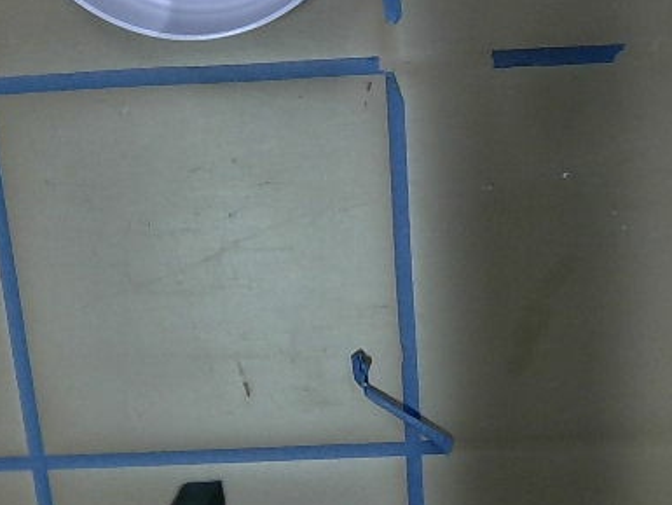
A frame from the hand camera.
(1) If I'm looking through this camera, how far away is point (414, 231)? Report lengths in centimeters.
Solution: 48.0 centimeters.
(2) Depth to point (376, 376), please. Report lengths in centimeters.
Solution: 51.0 centimeters.
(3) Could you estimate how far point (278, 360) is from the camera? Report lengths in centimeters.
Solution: 51.4 centimeters.
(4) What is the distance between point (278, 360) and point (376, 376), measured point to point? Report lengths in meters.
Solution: 0.061 meters.
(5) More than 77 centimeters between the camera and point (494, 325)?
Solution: No.
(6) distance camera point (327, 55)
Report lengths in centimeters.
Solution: 45.6 centimeters.
